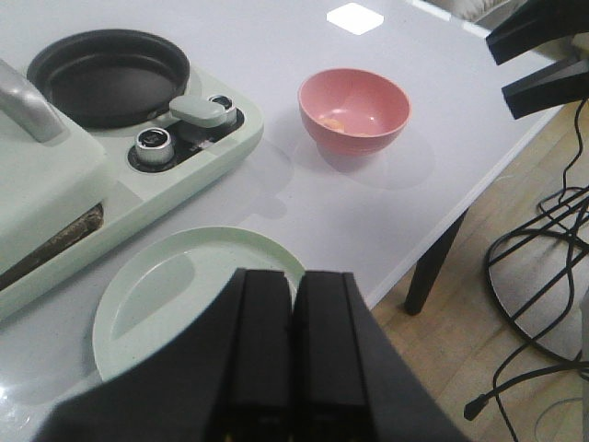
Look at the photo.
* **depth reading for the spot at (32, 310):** 38.7 centimetres
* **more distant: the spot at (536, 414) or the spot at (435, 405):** The spot at (536, 414)
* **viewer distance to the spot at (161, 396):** 6.6 centimetres
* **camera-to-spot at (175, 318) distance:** 38.9 centimetres
